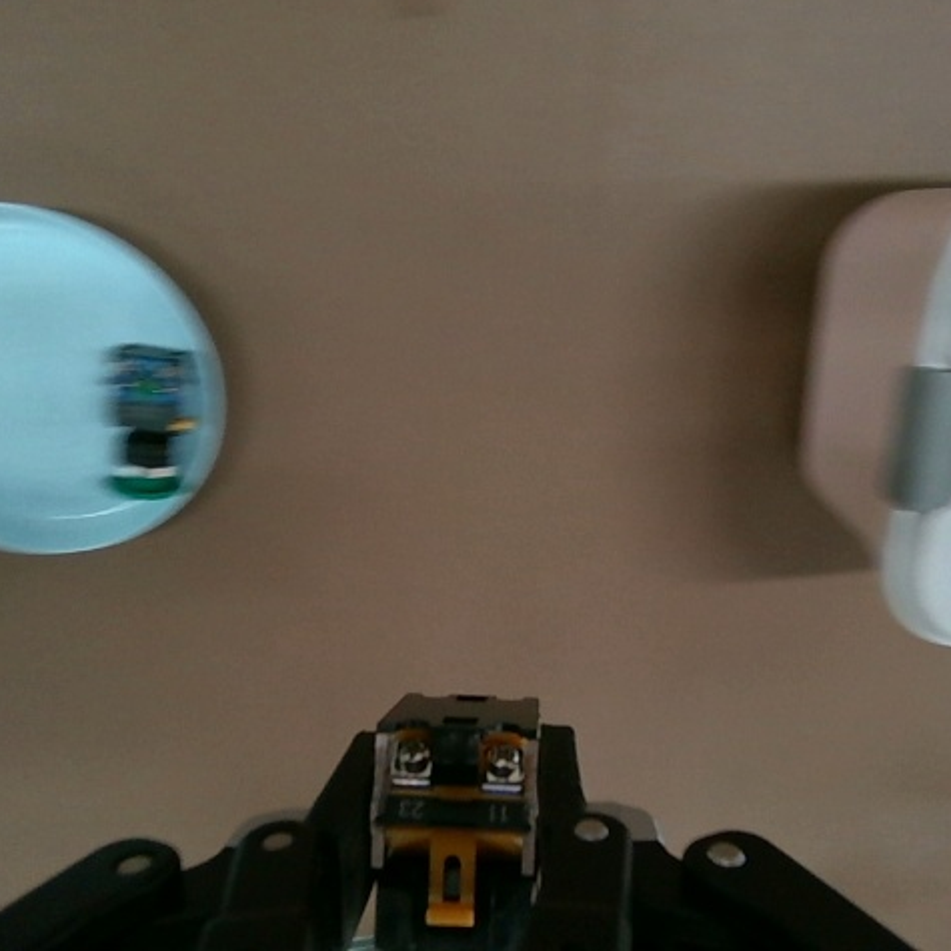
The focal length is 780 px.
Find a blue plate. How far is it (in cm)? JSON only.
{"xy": [5, 309], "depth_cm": 38.6}
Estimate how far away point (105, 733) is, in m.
0.492
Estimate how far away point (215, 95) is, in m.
0.370
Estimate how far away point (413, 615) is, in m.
0.496
